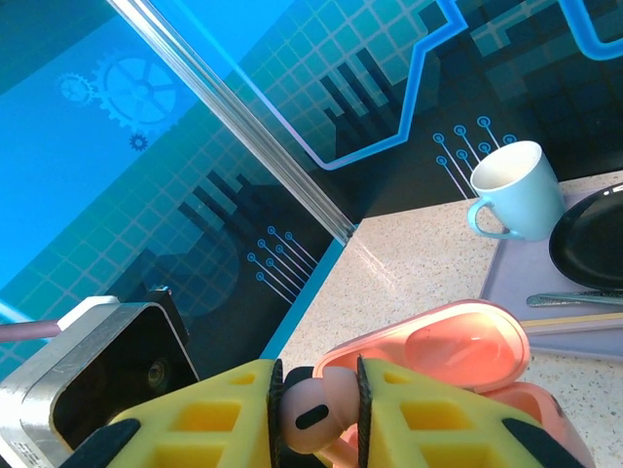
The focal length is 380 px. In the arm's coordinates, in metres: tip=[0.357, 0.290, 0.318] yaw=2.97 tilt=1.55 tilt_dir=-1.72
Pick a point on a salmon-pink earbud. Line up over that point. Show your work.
Salmon-pink earbud: pixel (318, 409)
Going straight down, the gripper lands at: (318, 379)
Gap right in the picture ≈ 0.002 m
Gap up in the picture ≈ -0.011 m
Picture right, in the arm's axes = (cos(yaw), sin(yaw)) = (cos(2.97), sin(2.97)) = (-0.985, 0.171)
Picture up, in the arm's axes = (-sin(yaw), cos(yaw)) = (-0.171, -0.985)
Move = gap right × picture right + gap up × picture up = 0.002 × (-0.985, 0.171) + (-0.011) × (-0.171, -0.985) = (0.000, 0.011) m
Goal = tip + move = (0.357, 0.290) + (0.000, 0.011) = (0.357, 0.301) m
Distance to move = √(0.000² + 0.011²) = 0.011 m
Lined up already (within 0.02 m)? 0.011 < 0.02, so yes
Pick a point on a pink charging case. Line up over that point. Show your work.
Pink charging case: pixel (468, 345)
Going straight down, the gripper lands at: (318, 379)
Gap right in the picture ≈ 0.033 m
Gap up in the picture ≈ 0.004 m
Picture right, in the arm's axes = (cos(yaw), sin(yaw)) = (cos(2.97), sin(2.97)) = (-0.985, 0.171)
Picture up, in the arm's axes = (-sin(yaw), cos(yaw)) = (-0.171, -0.985)
Move = gap right × picture right + gap up × picture up = 0.033 × (-0.985, 0.171) + 0.004 × (-0.171, -0.985) = (-0.033, 0.002) m
Goal = tip + move = (0.357, 0.290) + (-0.033, 0.002) = (0.324, 0.292) m
Distance to move = √((-0.033)² + 0.002²) = 0.033 m
Lined up already (within 0.02 m)? 0.033 ≥ 0.02, so no
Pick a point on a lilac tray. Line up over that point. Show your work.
Lilac tray: pixel (522, 270)
Going straight down, the gripper lands at: (318, 379)
Gap right in the picture ≈ 0.078 m
Gap up in the picture ≈ 0.320 m
Picture right, in the arm's axes = (cos(yaw), sin(yaw)) = (cos(2.97), sin(2.97)) = (-0.985, 0.171)
Picture up, in the arm's axes = (-sin(yaw), cos(yaw)) = (-0.171, -0.985)
Move = gap right × picture right + gap up × picture up = 0.078 × (-0.985, 0.171) + 0.320 × (-0.171, -0.985) = (-0.132, -0.302) m
Goal = tip + move = (0.357, 0.290) + (-0.132, -0.302) = (0.225, -0.012) m
Distance to move = √((-0.132)² + (-0.302)²) = 0.330 m
Lined up already (within 0.02 m)? 0.330 ≥ 0.02, so no
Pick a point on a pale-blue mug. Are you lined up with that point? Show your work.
Pale-blue mug: pixel (516, 182)
Going straight down, the gripper lands at: (318, 379)
Gap right in the picture ≈ 0.125 m
Gap up in the picture ≈ 0.328 m
Picture right, in the arm's axes = (cos(yaw), sin(yaw)) = (cos(2.97), sin(2.97)) = (-0.985, 0.171)
Picture up, in the arm's axes = (-sin(yaw), cos(yaw)) = (-0.171, -0.985)
Move = gap right × picture right + gap up × picture up = 0.125 × (-0.985, 0.171) + 0.328 × (-0.171, -0.985) = (-0.179, -0.302) m
Goal = tip + move = (0.357, 0.290) + (-0.179, -0.302) = (0.178, -0.012) m
Distance to move = √((-0.179)² + (-0.302)²) = 0.351 m
Lined up (within 0.02 m)? 0.351 ≥ 0.02, so no
